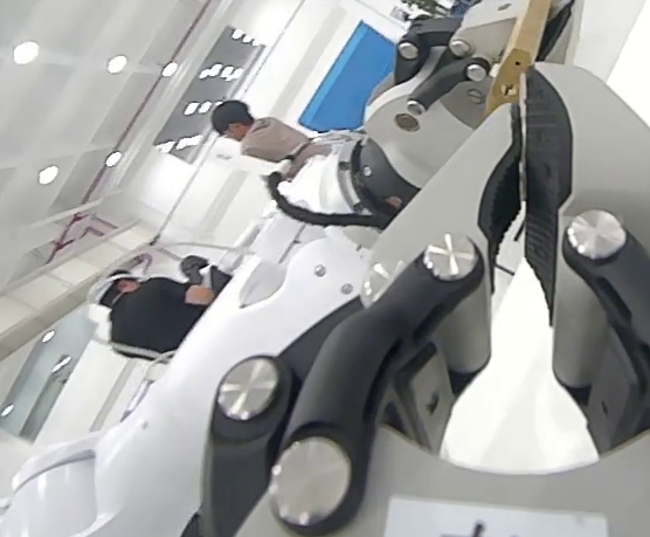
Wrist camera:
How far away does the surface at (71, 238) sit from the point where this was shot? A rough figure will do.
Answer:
7.2 m.
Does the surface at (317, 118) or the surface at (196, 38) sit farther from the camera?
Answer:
The surface at (196, 38).
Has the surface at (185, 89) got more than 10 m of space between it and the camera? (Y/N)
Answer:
N.
